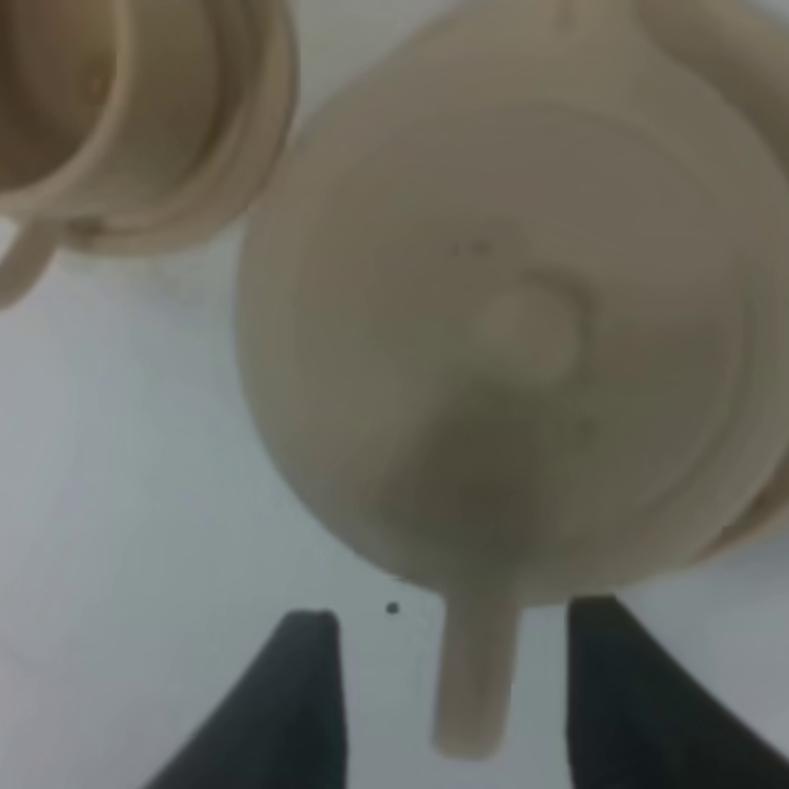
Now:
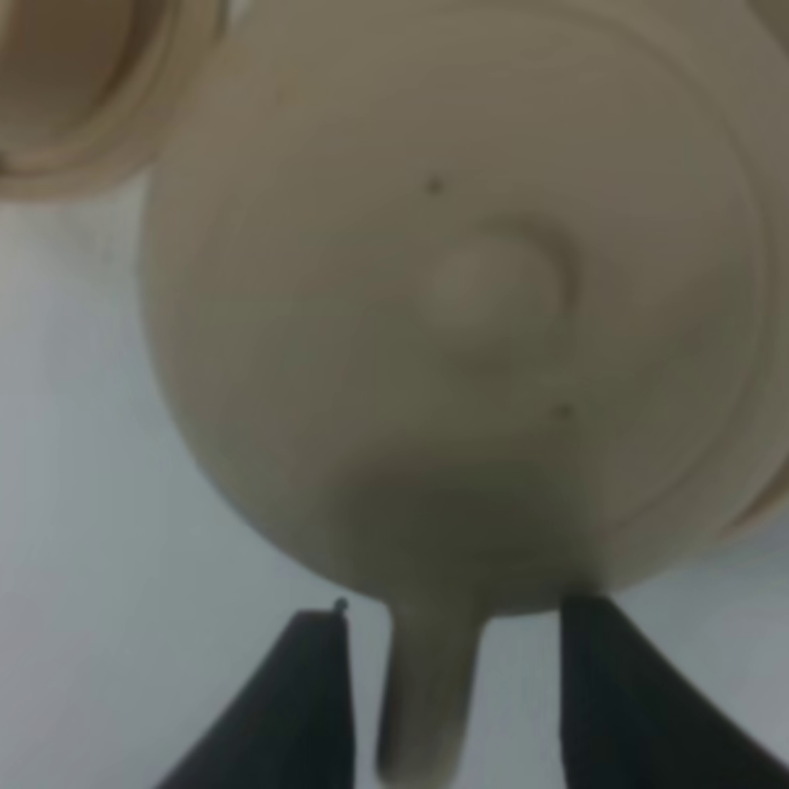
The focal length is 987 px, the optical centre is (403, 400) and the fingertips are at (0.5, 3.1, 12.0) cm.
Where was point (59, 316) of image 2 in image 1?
[150, 354]
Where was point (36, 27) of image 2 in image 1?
[146, 115]
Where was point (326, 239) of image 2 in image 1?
[389, 287]
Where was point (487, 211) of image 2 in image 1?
[518, 265]
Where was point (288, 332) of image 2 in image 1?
[357, 363]
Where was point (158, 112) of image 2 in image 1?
[238, 180]
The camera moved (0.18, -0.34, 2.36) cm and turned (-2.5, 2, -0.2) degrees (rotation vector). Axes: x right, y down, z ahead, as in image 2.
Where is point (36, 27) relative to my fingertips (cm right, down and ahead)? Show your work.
In image 1: (146, 115)
Lens distortion: small
Without the rotation = (146, 115) rotated by (2.5, -2, 0.2) degrees = (106, 64)
Disparity in x = 106 - 36 = 70 px
Pixels from centre = 106 - 403 = -297 px
Depth = (focal length × move right - pixels from centre × move ahead) / disparity = (987 × 0.18 - (-297) × 2.36) / 70 = (177.66 - (-700.92)) / 70 = 878.58 / 70 = 12.6 cm
Right of the camera = (x - centre x) × depth / focal length = (36 - 403) × 12.6 / 987 = -4.7 cm
Down from the camera = (y - centre y) × depth / focal length = (27 - 400) × 12.6 / 987 = -4.8 cm
Offset = (right, down, depth) - fingertips = (-4.7, -4.8, 12.6) - (0.5, 3.1, 12.0) = (-5.2, -7.9, 0.6) cm
Between the fingers? no
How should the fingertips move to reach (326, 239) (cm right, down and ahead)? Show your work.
In image 1: (389, 287)
Lens distortion: small
Without the rotation = (389, 287) rotated by (2.5, -2, 0.2) degrees = (355, 243)
Disparity in x = 355 - 326 = 29 px
Pixels from centre = 355 - 403 = -48 px
Depth = (focal length × move right - pixels from centre × move ahead) / disparity = (987 × 0.18 - (-48) × 2.36) / 29 = (177.66 - (-113.28)) / 29 = 290.94 / 29 = 10.0 cm
Right of the camera = (x - centre x) × depth / focal length = (326 - 403) × 10.0 / 987 = -0.8 cm
Down from the camera = (y - centre y) × depth / focal length = (239 - 400) × 10.0 / 987 = -1.6 cm
Offset = (right, down, depth) - fingertips = (-0.8, -1.6, 10.0) - (0.5, 3.1, 12.0) = (-1.3, -4.7, -2.0) cm
Between the fingers? no
